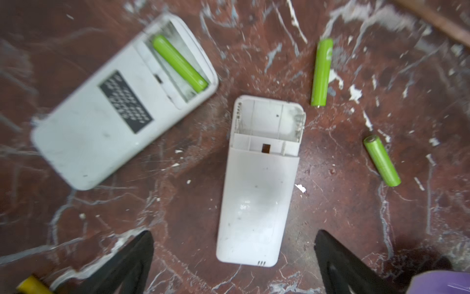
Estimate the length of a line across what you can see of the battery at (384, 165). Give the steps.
True span ≈ 4.5 cm
Endpoints: (369, 136), (395, 186)
Span in pixels = sqrt((395 - 369)^2 + (186 - 136)^2) = 56 px
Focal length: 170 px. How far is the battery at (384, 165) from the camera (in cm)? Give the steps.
Depth = focal length * true span / span in pixels = 170 * 4.5 / 56 = 13.7 cm
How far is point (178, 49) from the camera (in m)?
0.117
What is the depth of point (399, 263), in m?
0.160
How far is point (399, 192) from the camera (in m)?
0.148
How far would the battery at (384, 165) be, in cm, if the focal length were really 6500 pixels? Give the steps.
Depth = focal length * true span / span in pixels = 6500 * 4.5 / 56 = 522.3 cm
